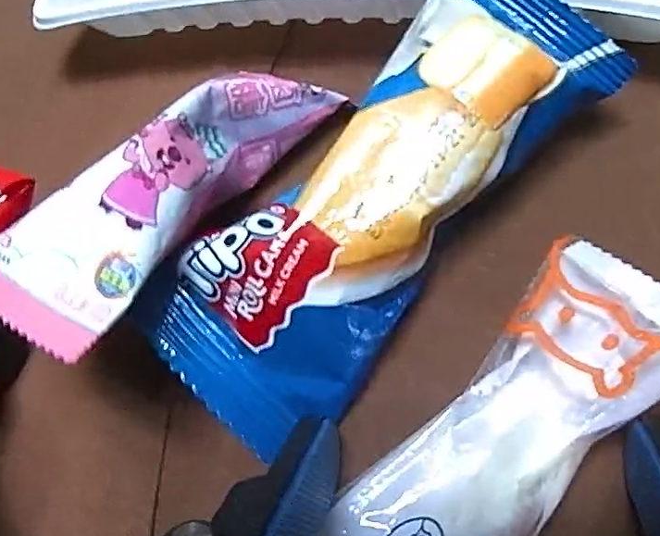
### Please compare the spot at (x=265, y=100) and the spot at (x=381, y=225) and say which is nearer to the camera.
Measured from the camera, the closer of the spot at (x=265, y=100) and the spot at (x=381, y=225) is the spot at (x=381, y=225).

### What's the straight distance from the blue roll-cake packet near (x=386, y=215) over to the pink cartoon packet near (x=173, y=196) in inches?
Straight-line distance, the blue roll-cake packet near (x=386, y=215) to the pink cartoon packet near (x=173, y=196): 2.0 inches.

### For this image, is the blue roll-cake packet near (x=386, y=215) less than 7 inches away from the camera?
Yes.

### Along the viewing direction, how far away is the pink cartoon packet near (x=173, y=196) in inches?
The camera is separated from the pink cartoon packet near (x=173, y=196) by 5.3 inches.

